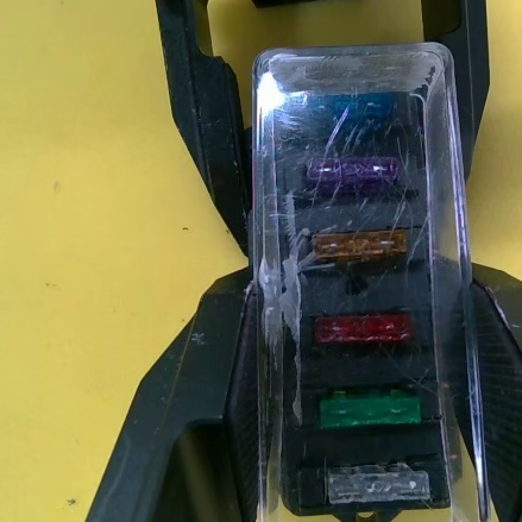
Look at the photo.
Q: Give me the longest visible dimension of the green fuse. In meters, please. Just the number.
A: 0.018
